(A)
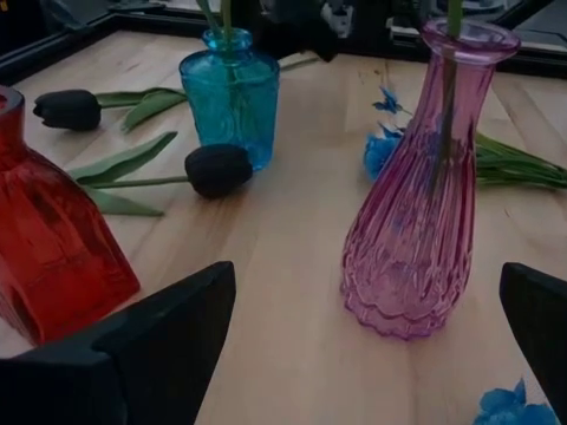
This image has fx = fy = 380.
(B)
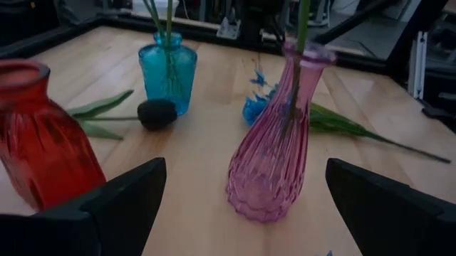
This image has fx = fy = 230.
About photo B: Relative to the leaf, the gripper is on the right.
